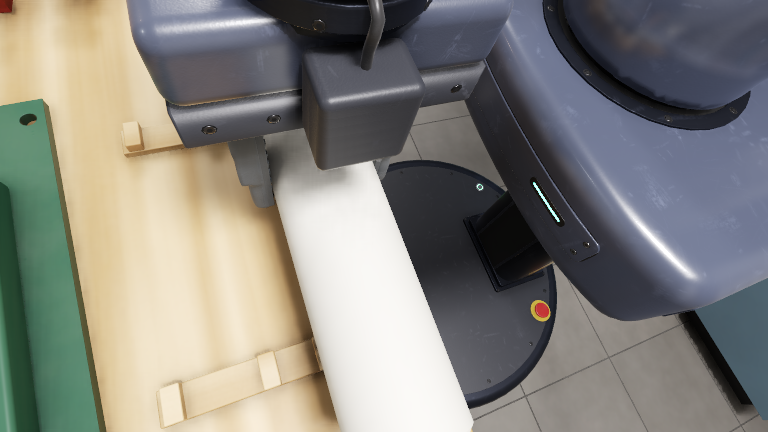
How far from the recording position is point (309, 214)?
179mm

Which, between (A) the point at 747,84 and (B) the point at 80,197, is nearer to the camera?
(A) the point at 747,84

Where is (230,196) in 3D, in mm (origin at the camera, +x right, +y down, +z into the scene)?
(-110, -14, 278)

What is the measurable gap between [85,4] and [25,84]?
0.09 m

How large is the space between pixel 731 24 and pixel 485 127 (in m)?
0.14

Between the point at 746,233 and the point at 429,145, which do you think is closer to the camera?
the point at 746,233

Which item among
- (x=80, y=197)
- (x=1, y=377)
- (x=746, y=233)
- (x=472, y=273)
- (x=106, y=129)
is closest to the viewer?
(x=1, y=377)

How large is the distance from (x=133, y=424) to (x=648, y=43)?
0.36m

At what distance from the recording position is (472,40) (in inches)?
5.09

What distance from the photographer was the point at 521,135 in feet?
0.85

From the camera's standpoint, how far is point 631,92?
0.839 ft

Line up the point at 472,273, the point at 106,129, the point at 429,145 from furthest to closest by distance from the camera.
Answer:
1. the point at 429,145
2. the point at 472,273
3. the point at 106,129

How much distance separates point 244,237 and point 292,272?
42 millimetres

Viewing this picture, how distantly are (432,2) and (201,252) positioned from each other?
216mm

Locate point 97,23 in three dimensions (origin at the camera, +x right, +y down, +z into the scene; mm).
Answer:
(-234, -157, 318)

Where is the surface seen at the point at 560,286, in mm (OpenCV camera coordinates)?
(546, 218, 1203)

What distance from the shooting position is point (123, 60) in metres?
0.31

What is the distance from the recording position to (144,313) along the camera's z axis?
237 mm

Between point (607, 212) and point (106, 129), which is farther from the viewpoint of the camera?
point (106, 129)

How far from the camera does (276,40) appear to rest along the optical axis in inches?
4.05

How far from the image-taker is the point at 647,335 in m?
1.19

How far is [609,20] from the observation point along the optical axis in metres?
0.23

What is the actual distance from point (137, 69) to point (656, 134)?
1.235 feet
